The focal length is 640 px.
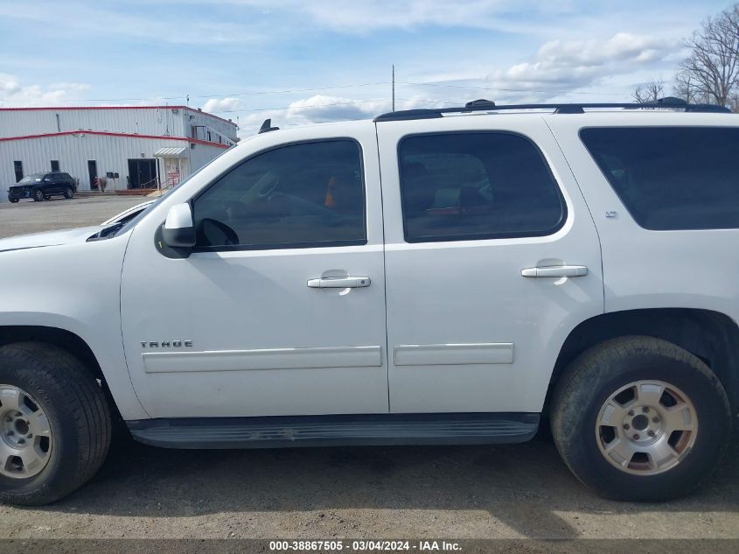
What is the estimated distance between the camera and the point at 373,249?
127 inches

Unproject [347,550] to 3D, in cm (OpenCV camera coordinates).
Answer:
(-10, 127, 296)

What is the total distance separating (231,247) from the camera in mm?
3277

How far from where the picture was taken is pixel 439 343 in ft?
10.5

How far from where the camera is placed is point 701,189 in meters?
3.32

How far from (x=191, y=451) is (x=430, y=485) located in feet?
5.13

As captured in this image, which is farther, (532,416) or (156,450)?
(156,450)

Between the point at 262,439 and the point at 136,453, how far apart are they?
47.3 inches

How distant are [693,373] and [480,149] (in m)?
1.56

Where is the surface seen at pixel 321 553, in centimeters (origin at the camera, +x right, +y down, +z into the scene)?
(-22, 127, 295)

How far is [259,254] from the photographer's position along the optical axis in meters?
3.24

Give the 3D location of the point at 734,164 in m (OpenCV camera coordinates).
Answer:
(1.92, -0.59, 3.37)

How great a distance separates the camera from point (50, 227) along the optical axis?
19938 millimetres

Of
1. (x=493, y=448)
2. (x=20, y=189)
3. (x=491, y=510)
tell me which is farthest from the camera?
(x=20, y=189)

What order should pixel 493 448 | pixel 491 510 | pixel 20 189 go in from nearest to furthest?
pixel 491 510 < pixel 493 448 < pixel 20 189

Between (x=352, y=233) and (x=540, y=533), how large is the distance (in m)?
1.73

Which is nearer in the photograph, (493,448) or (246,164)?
(246,164)

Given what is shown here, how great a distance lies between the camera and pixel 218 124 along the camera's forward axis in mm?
67062

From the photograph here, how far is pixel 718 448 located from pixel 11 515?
12.1ft

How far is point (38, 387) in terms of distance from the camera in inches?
128

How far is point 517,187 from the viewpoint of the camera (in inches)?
131

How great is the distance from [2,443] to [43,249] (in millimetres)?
1054
